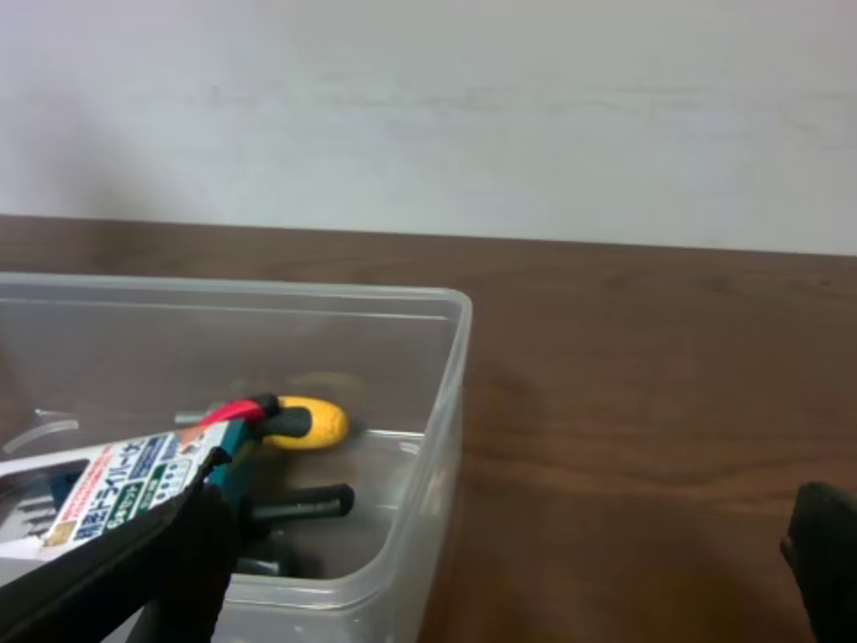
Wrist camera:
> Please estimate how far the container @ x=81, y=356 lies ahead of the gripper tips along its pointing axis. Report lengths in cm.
23.9 centimetres
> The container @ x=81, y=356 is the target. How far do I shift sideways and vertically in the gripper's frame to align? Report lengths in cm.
26.4 centimetres left; 9.7 centimetres down
